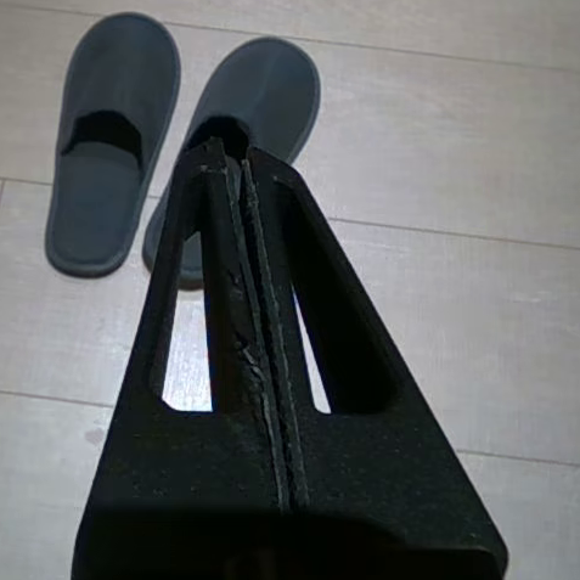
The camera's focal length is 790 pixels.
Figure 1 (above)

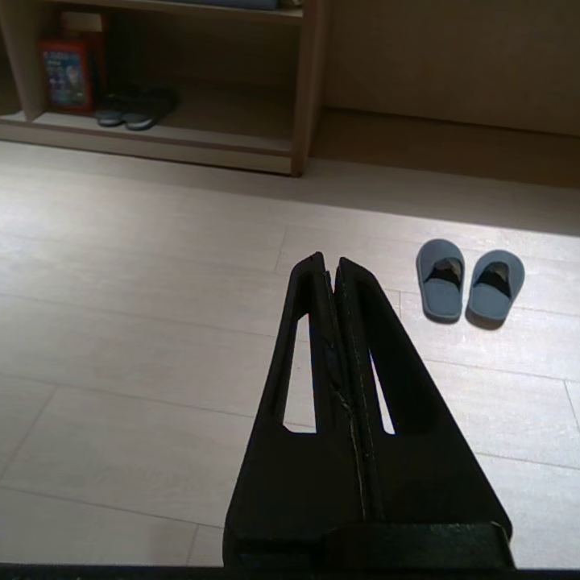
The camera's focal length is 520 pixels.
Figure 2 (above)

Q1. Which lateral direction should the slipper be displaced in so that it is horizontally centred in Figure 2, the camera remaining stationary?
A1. Left

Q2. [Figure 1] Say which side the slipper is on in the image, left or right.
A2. Left

